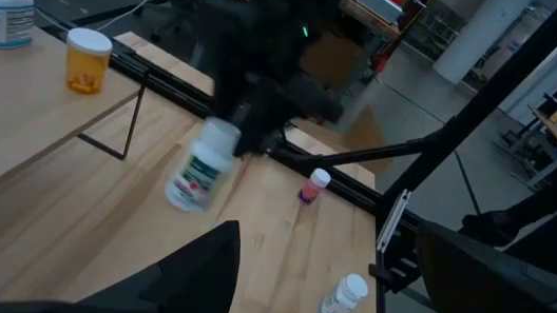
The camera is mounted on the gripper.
How much distance lies between the orange pill bottle seen at (90, 44) and the white-capped white bottle seen at (340, 301), point to point? (in centimeters) Round it. Digits only.
Answer:
48
how long the orange pill bottle seen at (90, 44) in real life
(in centimeters) Round it. Digits only.
Answer:
8
Does the orange pill bottle seen at (90, 44) or the white-capped white bottle seen at (340, 301) sit farther from the camera?
Answer:
white-capped white bottle
